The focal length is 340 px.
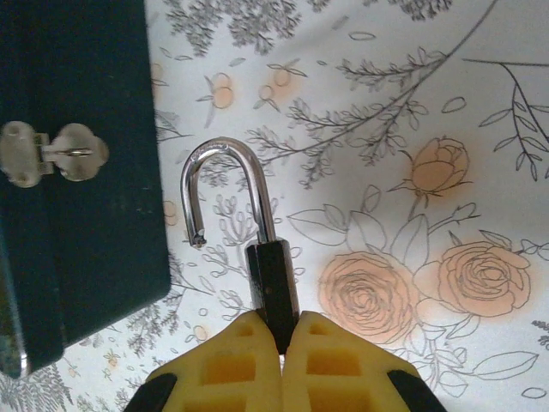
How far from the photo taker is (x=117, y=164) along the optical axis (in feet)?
0.500

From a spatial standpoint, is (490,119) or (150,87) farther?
(150,87)

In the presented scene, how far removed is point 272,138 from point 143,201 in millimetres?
74

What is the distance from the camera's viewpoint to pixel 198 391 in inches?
2.32

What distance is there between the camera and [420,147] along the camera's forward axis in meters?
0.112

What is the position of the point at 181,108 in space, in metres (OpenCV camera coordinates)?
(-0.046, -0.047, 0.160)

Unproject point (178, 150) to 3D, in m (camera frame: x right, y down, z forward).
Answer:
(-0.049, -0.027, 0.166)

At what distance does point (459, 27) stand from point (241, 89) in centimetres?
8.2

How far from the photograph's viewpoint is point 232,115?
0.147 m

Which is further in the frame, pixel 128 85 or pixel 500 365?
pixel 128 85

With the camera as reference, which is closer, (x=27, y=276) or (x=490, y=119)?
(x=490, y=119)

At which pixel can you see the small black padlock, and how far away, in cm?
[273,284], 8.8 cm

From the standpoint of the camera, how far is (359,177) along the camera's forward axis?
0.124m

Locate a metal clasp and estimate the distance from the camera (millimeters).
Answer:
[51, 154], 125 millimeters

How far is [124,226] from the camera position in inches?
6.21

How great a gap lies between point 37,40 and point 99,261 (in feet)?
0.292

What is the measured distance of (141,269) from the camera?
168 mm

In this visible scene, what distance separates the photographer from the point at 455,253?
11.2 cm

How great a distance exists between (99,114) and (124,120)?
12 millimetres
